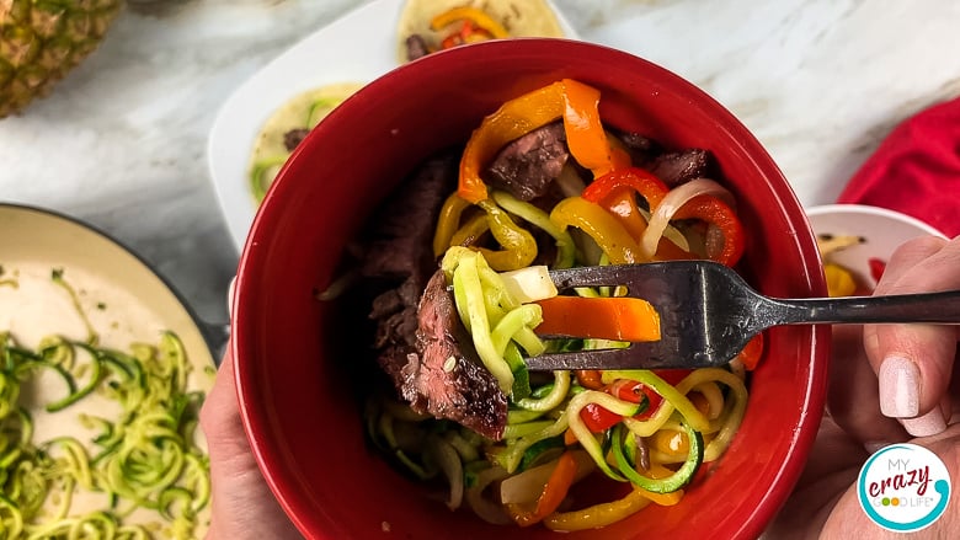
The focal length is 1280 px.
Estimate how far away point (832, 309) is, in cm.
32.2
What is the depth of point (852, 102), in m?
0.49
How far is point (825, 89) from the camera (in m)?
0.49
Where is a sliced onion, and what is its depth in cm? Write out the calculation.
Pixel: (676, 206)
Edges: (640, 240), (713, 181)
Size in the image = √((713 − 640)² + (240 − 181)²) = 94 px
Actual size ≈ 2.6 cm
Depth = focal length × actual size ÷ size in the image = 1280 × 2.6 ÷ 94 = 35.4 cm
